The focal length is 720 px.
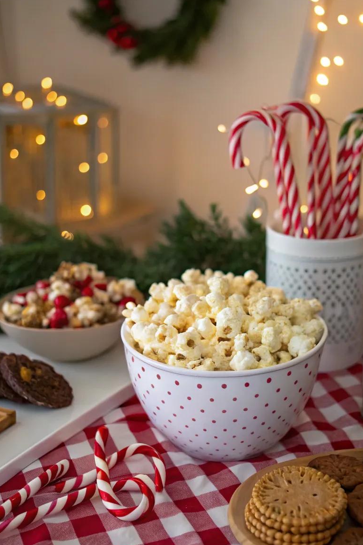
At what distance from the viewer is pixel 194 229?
1576 mm

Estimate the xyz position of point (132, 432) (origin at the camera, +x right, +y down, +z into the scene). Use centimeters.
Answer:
(-8, 25, 111)

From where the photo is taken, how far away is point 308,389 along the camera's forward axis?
3.31 feet

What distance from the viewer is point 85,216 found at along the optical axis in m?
2.19

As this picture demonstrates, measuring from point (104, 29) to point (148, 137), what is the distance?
38 cm

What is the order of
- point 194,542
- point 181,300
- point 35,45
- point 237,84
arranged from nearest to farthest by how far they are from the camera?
1. point 194,542
2. point 181,300
3. point 237,84
4. point 35,45

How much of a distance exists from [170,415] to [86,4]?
170 cm

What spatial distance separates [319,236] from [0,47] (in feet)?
5.37

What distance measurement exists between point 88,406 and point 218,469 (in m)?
0.25

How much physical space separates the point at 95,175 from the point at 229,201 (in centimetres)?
42

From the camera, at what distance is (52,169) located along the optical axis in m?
2.07

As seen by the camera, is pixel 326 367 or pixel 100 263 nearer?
pixel 326 367

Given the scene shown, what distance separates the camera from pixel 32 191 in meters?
2.11

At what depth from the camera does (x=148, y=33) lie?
2.11 m

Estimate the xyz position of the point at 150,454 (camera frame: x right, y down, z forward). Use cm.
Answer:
(-5, 26, 104)

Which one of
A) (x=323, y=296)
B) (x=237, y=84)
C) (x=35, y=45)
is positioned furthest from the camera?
(x=35, y=45)

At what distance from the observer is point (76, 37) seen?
7.86 feet

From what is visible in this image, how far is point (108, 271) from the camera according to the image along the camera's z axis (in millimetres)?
1572

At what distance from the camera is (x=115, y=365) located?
1298 millimetres

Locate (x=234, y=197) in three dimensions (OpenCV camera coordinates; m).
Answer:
(0.16, -0.23, 2.20)

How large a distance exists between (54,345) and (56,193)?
0.95 meters

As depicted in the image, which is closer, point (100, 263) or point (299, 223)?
point (299, 223)

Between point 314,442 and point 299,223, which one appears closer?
point 314,442
